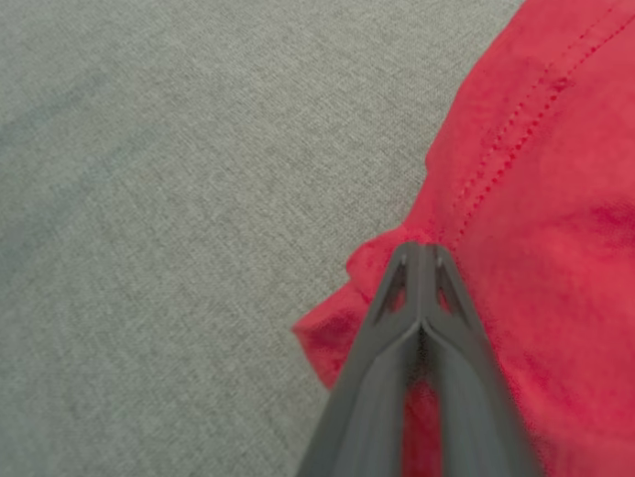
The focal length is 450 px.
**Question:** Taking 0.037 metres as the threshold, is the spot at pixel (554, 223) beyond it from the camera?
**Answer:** yep

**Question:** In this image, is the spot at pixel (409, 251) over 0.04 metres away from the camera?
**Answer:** yep

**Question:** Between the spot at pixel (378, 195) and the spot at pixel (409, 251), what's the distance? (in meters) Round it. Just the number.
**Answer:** 0.05

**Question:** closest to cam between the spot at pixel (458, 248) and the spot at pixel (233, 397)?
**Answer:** spot at pixel (458, 248)

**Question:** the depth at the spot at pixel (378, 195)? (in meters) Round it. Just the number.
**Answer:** 0.15

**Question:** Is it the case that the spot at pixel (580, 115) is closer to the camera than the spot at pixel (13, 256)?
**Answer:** yep

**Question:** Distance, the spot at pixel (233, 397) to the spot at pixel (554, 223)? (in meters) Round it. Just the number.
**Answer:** 0.09

